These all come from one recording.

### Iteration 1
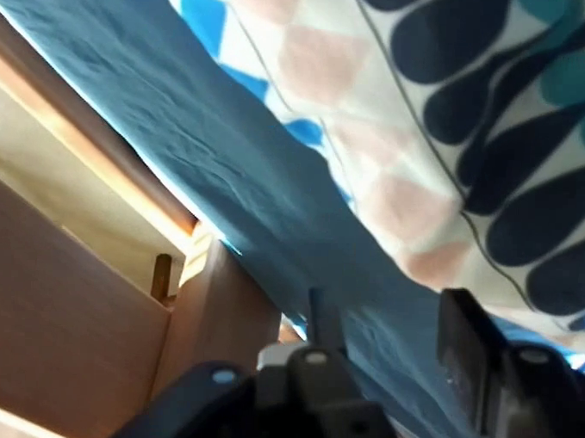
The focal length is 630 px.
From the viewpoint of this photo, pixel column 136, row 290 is 0.524m away.

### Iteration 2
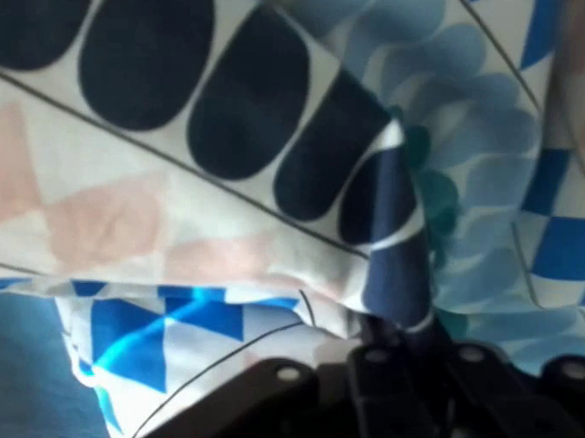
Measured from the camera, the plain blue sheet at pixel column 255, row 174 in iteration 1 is 0.462m away.

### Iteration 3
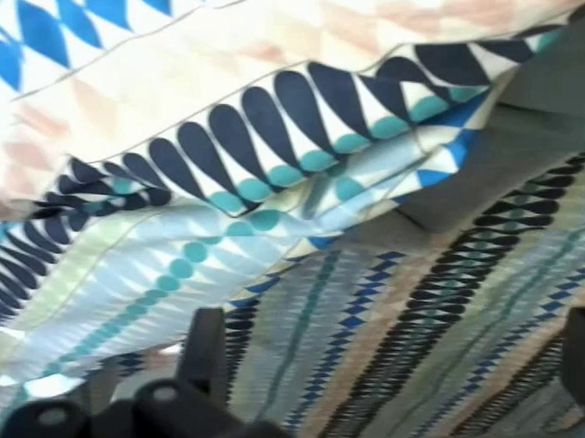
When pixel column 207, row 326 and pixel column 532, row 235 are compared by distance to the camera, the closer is pixel column 207, row 326.
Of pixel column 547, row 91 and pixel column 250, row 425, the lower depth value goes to pixel column 250, row 425.
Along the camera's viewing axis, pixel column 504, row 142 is 0.492m out.
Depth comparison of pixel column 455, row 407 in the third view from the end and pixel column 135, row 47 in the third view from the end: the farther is pixel column 455, row 407 in the third view from the end.
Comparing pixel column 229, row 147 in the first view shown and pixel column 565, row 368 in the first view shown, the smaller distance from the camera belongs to pixel column 565, row 368 in the first view shown.
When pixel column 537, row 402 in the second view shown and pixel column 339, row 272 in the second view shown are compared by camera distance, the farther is pixel column 339, row 272 in the second view shown.
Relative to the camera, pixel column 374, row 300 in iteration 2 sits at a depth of 0.136m.
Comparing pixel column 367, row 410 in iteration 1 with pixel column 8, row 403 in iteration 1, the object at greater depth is pixel column 8, row 403 in iteration 1.
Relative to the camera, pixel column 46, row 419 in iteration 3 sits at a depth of 0.103m.
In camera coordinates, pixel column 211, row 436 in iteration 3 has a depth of 0.098m.
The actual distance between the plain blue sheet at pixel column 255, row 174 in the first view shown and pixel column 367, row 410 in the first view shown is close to 0.369m.
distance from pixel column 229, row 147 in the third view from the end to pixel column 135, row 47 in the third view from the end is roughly 0.098m
